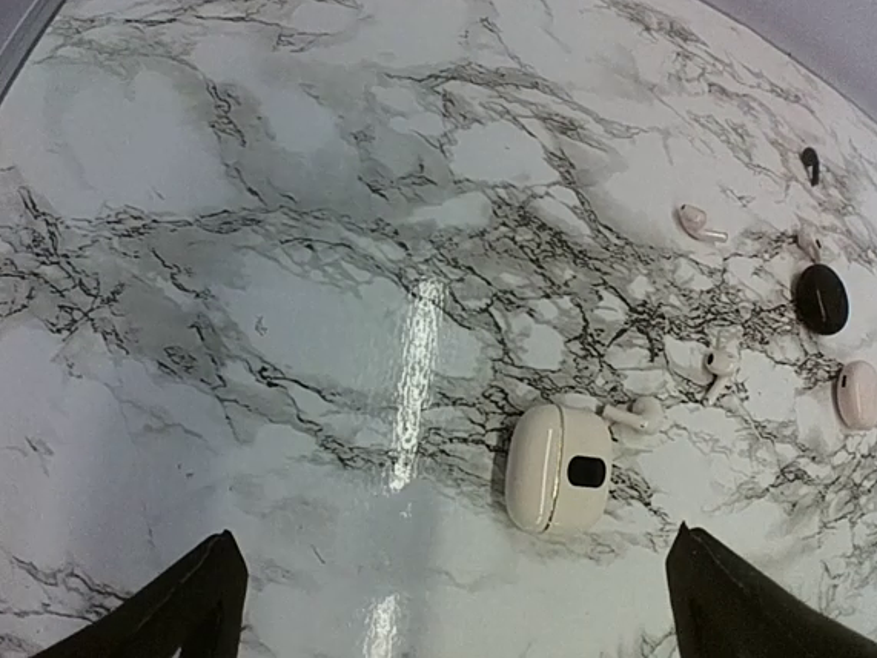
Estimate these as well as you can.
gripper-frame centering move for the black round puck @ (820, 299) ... right by 240 millimeters, then down by 30 millimeters
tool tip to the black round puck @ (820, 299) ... 310 millimeters
